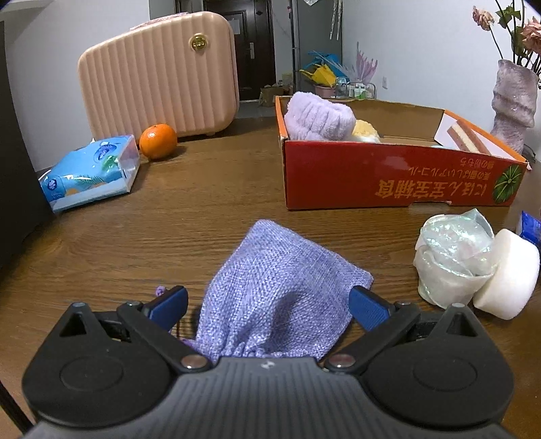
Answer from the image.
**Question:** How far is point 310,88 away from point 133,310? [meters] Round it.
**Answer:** Roughly 3.05 m

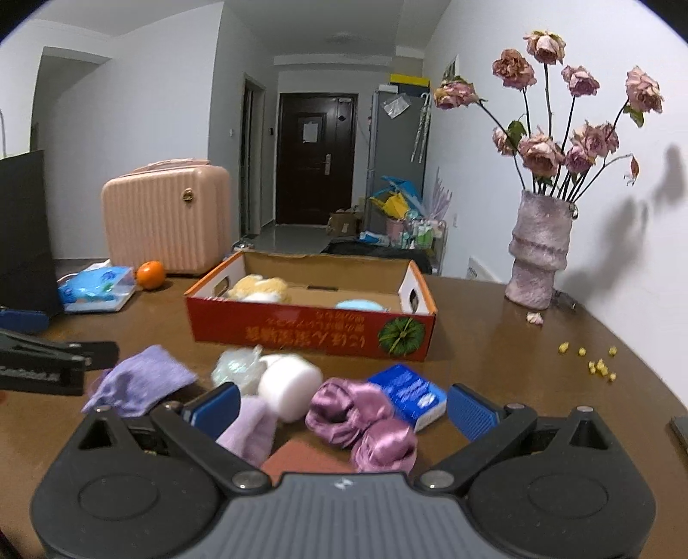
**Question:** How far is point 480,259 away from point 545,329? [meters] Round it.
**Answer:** Roughly 1.02 m

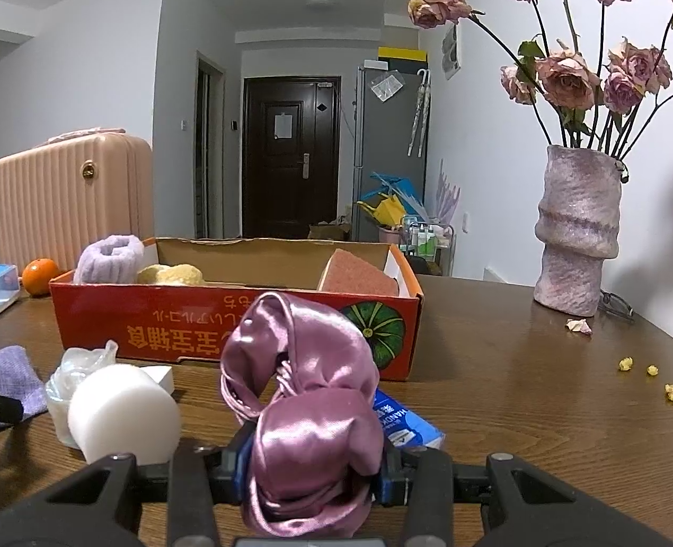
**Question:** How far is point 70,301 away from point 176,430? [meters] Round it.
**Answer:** Roughly 0.20 m

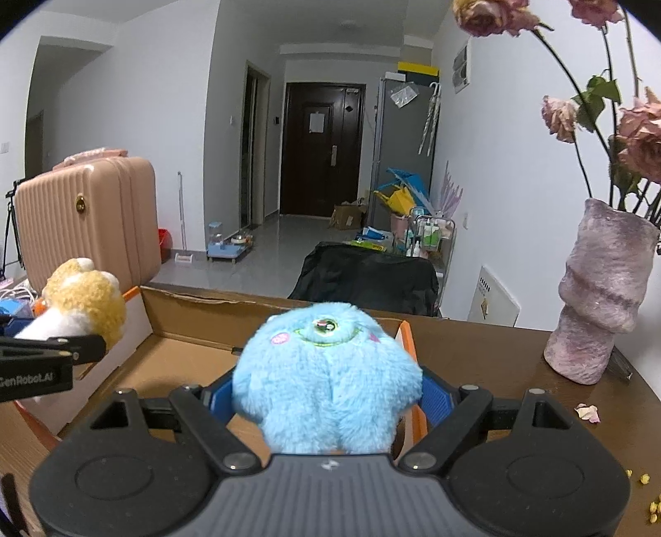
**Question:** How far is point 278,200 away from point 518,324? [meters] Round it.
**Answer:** Roughly 4.35 m

